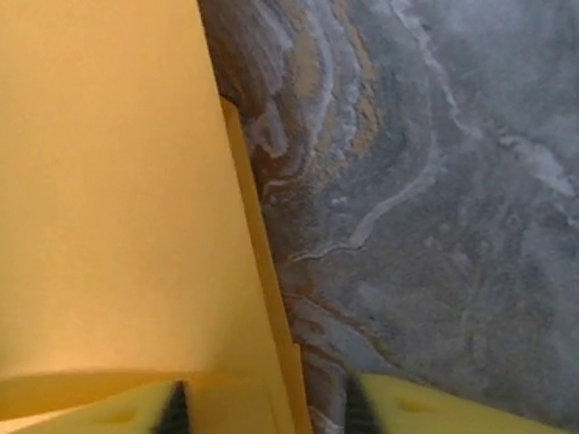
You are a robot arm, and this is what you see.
Does pixel (257, 156) lie beyond 0.2 m of the camera?
(A) No (B) Yes
-> A
Pixel (243, 367) — depth?
(A) 0.096 m (B) 0.060 m (C) 0.153 m
-> A
How far into the scene is pixel (21, 251), counting from the camera?
(A) 0.037 m (B) 0.022 m (C) 0.062 m (D) 0.104 m
-> D
camera to pixel (181, 55) distance pls
(A) 0.090 m (B) 0.129 m
-> A
For this image, is pixel (312, 165) less than 0.057 m away from the camera?
(A) Yes (B) No
-> B
Check: pixel (368, 378) nearer than 0.04 m to camera?
(A) Yes (B) No
-> B
Would you say pixel (506, 358) sits under 0.044 m away from the camera?
(A) No (B) Yes
-> A
